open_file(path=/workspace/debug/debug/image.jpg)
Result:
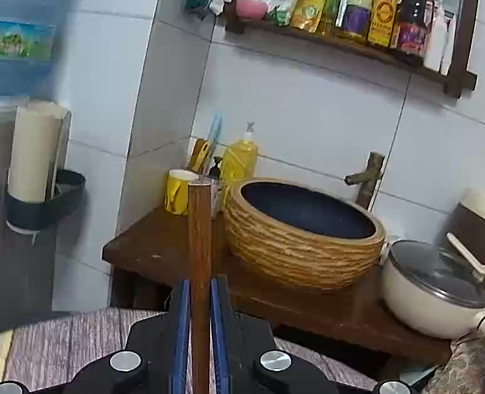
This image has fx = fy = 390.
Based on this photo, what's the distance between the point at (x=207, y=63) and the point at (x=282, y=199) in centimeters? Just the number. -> 46
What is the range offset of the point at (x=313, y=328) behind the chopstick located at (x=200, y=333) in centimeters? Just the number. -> 61
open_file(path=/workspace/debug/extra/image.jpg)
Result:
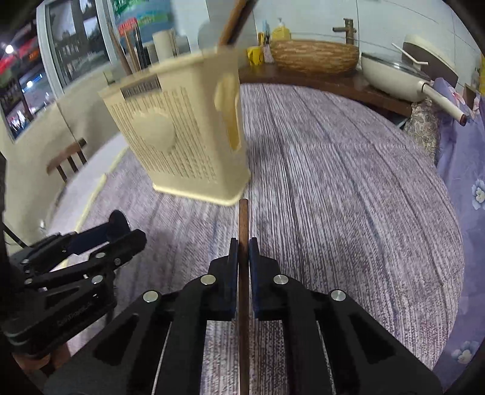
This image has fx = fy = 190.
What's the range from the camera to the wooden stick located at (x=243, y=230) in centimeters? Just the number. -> 13
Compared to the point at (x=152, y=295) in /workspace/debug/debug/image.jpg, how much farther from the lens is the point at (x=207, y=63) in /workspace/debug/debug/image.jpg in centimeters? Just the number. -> 28
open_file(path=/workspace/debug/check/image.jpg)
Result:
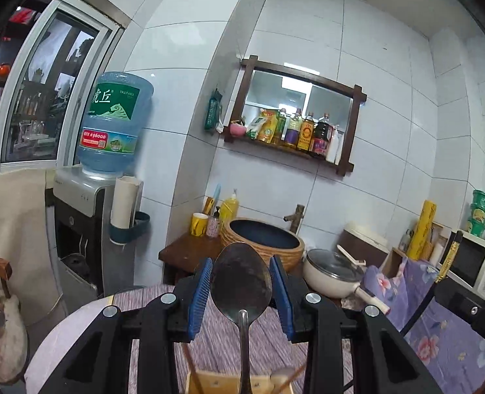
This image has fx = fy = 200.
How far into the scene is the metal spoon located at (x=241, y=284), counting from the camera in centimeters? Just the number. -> 10
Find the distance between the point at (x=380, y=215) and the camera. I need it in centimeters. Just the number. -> 104
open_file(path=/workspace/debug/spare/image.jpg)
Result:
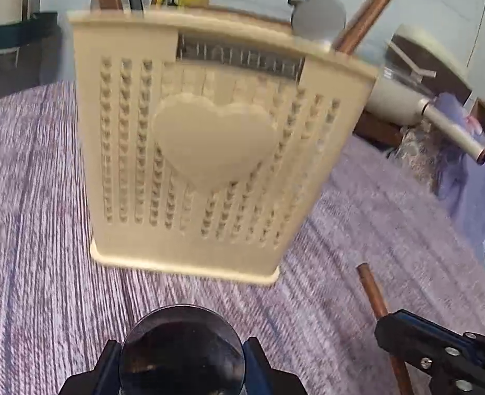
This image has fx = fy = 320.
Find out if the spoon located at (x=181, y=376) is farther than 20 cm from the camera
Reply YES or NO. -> NO.
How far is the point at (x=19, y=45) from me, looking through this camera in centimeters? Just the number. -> 51
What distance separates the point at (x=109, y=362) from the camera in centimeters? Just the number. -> 9
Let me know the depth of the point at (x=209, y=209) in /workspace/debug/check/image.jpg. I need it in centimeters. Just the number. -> 111
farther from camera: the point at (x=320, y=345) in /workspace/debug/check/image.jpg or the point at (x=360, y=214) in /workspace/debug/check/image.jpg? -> point at (x=360, y=214) in /workspace/debug/check/image.jpg
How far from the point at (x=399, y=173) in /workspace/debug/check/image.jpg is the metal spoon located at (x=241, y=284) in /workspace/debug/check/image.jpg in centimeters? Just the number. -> 135
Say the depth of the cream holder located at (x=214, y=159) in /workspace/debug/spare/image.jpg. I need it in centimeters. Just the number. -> 16
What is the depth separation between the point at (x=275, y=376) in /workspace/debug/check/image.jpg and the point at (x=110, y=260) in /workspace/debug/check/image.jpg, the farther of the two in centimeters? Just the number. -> 46
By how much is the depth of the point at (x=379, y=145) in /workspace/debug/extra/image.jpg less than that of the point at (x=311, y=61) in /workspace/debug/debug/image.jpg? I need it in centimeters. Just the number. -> 79
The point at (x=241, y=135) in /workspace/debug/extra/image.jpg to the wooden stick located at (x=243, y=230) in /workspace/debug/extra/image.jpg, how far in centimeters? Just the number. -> 11
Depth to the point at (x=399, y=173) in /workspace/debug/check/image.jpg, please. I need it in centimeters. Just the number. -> 98
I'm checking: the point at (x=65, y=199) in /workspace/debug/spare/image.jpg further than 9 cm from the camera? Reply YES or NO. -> YES.
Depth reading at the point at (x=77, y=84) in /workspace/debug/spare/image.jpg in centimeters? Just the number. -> 12
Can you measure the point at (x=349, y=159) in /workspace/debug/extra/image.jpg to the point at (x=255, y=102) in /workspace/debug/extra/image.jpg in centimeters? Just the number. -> 26
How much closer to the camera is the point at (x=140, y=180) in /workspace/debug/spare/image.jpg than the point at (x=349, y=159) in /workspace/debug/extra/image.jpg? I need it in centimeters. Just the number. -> 7
